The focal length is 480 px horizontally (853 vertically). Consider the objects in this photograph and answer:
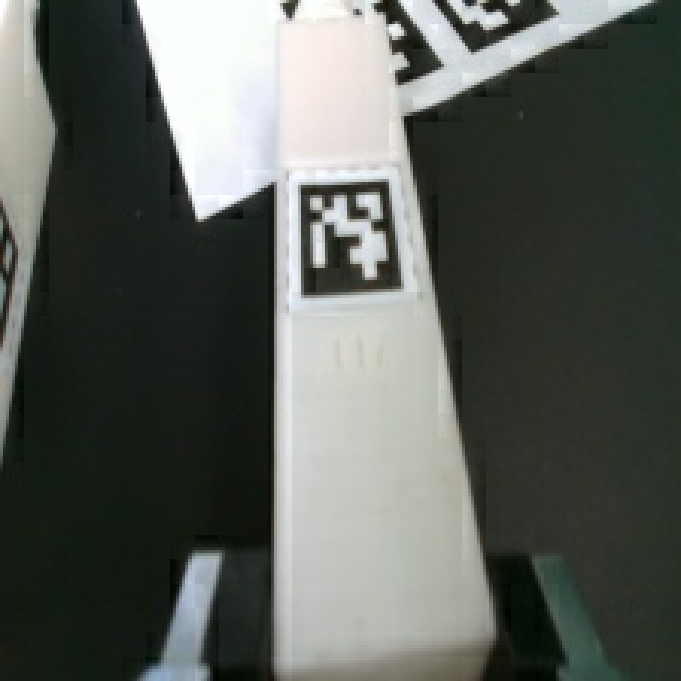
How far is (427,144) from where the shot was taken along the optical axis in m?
0.164

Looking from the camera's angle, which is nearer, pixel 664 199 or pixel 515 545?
pixel 515 545

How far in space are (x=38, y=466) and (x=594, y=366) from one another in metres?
0.136

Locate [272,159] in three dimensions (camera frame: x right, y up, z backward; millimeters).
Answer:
(-24, 32, -157)

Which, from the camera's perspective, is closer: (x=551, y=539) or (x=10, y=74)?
(x=551, y=539)

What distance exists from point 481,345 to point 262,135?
8.3 cm

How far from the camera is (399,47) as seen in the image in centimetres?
18.9

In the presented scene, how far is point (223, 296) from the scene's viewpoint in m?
0.132

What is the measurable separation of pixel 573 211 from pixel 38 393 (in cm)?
15.3

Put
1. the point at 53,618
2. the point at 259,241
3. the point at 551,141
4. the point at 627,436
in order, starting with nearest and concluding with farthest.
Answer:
the point at 53,618, the point at 627,436, the point at 259,241, the point at 551,141

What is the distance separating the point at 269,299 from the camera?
132 millimetres

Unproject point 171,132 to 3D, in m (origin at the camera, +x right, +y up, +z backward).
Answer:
(-0.058, 0.038, -0.161)

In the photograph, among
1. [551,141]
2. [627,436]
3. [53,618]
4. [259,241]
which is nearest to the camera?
[53,618]

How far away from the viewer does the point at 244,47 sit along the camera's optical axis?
0.184m

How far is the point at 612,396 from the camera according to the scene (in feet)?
0.402

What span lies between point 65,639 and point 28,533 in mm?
18

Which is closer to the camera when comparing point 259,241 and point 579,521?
point 579,521

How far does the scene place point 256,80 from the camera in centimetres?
17.5

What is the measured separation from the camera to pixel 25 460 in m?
0.109

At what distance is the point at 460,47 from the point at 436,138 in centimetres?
3.9

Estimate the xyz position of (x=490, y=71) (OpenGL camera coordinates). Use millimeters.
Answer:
(56, 57, -184)

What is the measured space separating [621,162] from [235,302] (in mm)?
131

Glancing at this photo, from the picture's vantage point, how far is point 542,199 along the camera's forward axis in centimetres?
15.4
